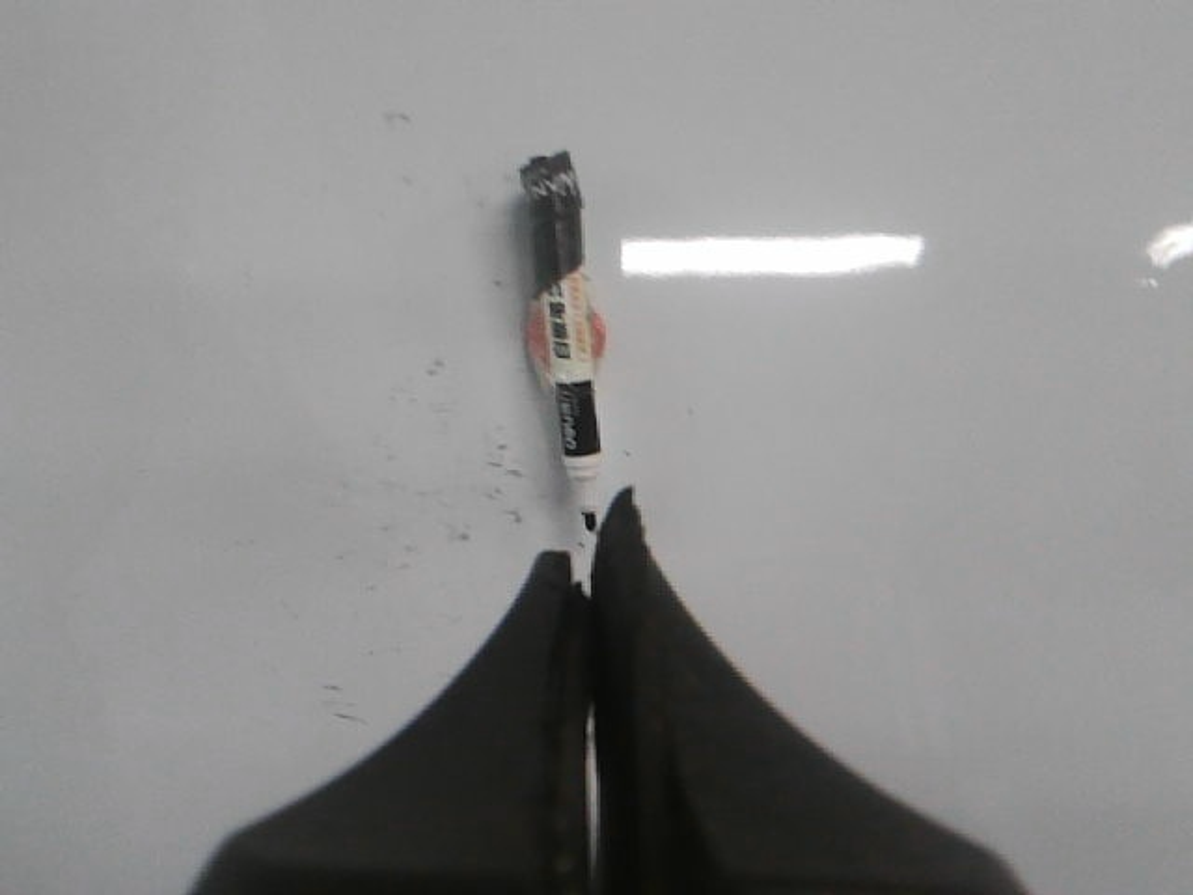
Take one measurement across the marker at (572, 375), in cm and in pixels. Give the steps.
Actual size ≈ 13.8 cm
Edges: (547, 157), (591, 529)
Apparent size = √((591 − 547)² + (529 − 157)²) = 375 px
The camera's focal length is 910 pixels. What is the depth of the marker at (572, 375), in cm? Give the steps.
Distance = focal length × actual size / apparent size = 910 × 13.8 / 375 = 33.5 cm
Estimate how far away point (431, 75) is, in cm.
34.0
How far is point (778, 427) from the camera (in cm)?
36.7
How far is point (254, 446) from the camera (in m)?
0.358
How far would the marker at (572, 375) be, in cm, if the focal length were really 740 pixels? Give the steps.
Distance = focal length × actual size / apparent size = 740 × 13.8 / 375 = 27.2 cm
